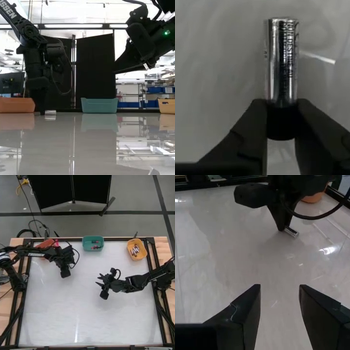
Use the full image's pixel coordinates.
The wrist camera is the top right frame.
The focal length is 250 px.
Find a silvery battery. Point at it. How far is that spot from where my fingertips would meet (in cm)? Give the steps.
Where the fingertips would meet: at (279, 111), depth ≈ 11.0 cm
Silvery battery: at (283, 69), depth ≈ 9.6 cm
Ahead = object depth − fingertip depth = 9.6 − 11.0 = -1.4 cm
Right of the fingertips ≈ 0.0 cm
Down from the fingertips ≈ -1.8 cm
Straight-line distance = √(ahead² + right² + down²) = √((-1.4)² + 0.0² + (-1.8)²) = 2.3 cm
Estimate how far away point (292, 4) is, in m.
0.108
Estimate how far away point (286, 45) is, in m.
0.096
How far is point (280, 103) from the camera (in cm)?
9.7
